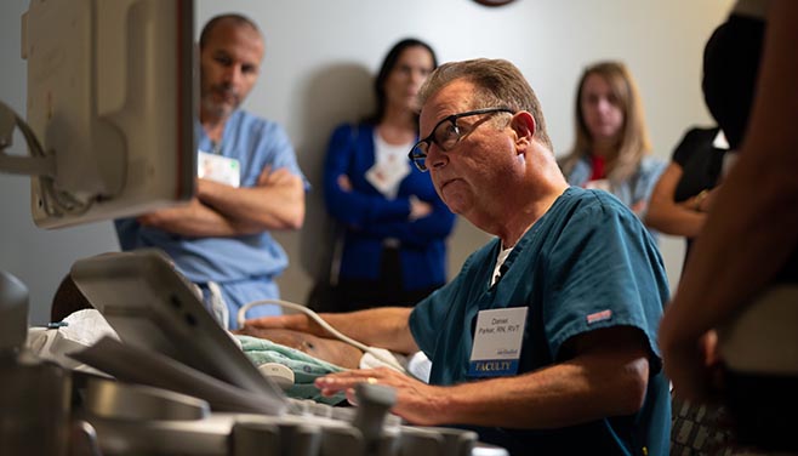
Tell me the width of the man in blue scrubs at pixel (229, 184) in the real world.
0.42m

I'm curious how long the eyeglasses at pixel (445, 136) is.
0.18m

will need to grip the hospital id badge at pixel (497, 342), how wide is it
0.07m

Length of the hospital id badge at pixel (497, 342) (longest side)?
0.11m

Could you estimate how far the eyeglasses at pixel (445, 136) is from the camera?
2.53m

